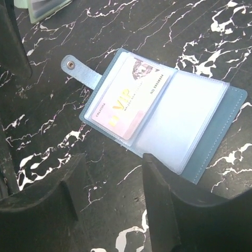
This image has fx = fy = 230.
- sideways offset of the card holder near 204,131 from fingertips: right: 3 in
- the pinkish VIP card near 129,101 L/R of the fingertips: right
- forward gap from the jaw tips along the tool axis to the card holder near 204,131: 2 in
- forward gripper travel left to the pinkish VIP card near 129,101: 4 in
